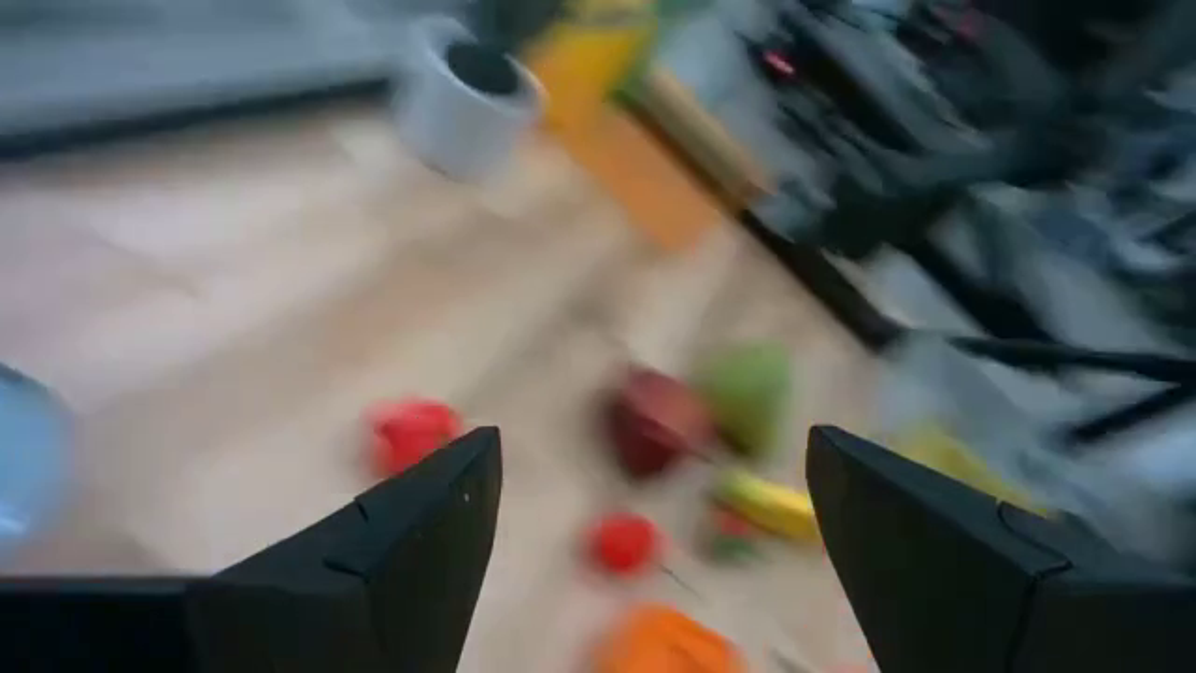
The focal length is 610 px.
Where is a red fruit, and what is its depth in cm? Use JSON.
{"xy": [625, 541], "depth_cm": 34.7}
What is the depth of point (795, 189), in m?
0.823
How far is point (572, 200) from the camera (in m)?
0.561
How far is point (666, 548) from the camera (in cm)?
39.5
